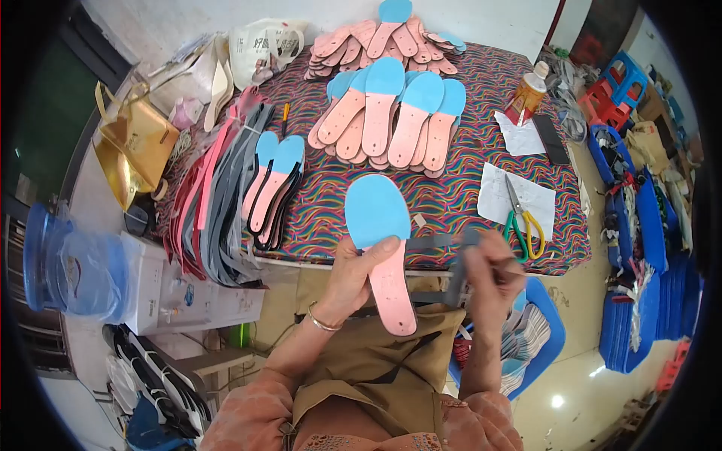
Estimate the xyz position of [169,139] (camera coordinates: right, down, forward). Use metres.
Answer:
(-0.692, -0.303, 0.592)

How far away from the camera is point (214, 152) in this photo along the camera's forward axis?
0.504 meters

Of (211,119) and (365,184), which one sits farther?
(211,119)

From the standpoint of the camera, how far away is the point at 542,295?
2.630 ft

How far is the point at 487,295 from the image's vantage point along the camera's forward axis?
202mm

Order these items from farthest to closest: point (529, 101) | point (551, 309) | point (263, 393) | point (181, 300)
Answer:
point (551, 309) → point (181, 300) → point (529, 101) → point (263, 393)

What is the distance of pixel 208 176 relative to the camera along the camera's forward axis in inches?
19.00

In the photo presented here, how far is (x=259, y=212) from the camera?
0.437 m

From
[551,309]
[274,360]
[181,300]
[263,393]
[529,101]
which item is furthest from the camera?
[551,309]

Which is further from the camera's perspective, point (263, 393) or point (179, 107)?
point (179, 107)

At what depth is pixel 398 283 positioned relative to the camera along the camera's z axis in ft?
0.920

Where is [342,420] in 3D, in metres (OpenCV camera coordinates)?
(-0.019, 0.225, 0.189)

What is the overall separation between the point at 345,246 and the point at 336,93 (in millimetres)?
364

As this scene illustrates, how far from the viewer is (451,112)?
0.422 m

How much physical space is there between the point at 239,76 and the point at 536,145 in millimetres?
936

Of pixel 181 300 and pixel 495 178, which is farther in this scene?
pixel 181 300

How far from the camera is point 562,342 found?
0.717 m

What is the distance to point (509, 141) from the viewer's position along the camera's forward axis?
0.451m

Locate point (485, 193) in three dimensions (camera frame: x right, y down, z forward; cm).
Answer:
(26.4, -6.0, 42.9)

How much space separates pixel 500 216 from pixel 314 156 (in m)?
0.429

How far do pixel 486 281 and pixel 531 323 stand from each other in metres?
1.009

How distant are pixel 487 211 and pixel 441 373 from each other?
0.368 meters

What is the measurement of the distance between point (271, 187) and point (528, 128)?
0.659 meters
